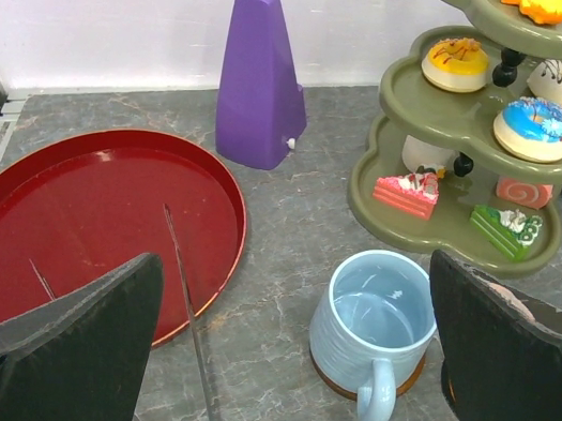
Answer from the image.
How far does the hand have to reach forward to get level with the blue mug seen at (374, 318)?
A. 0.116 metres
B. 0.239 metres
A. 0.116 metres

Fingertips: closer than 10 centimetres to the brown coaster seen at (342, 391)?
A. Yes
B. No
B. No

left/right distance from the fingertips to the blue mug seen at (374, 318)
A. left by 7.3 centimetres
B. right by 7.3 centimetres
B. right by 7.3 centimetres

